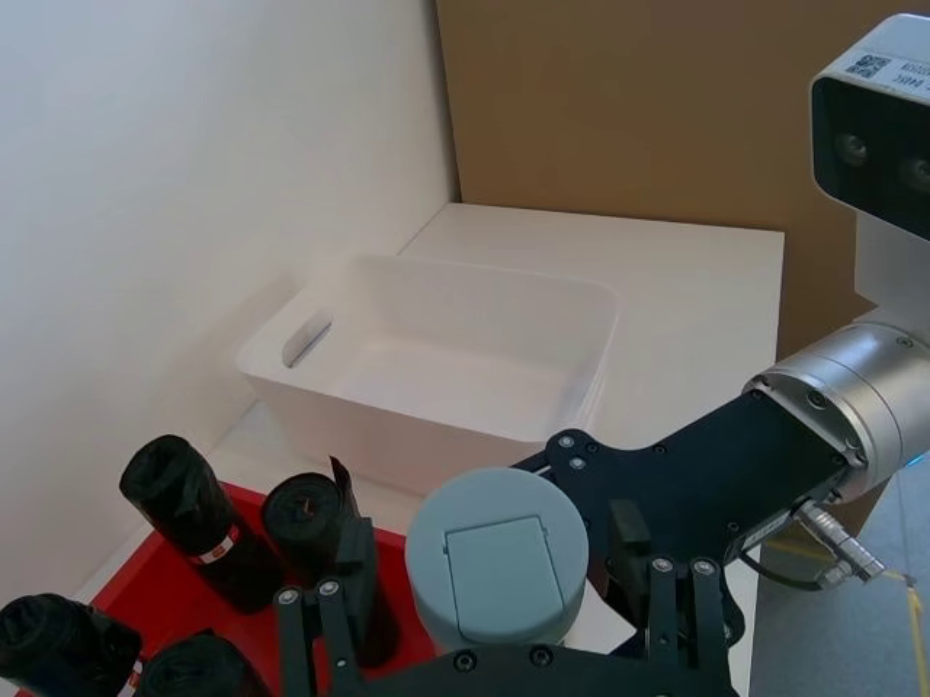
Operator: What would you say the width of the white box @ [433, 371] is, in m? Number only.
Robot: 0.222
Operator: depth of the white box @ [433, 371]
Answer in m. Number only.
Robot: 0.620
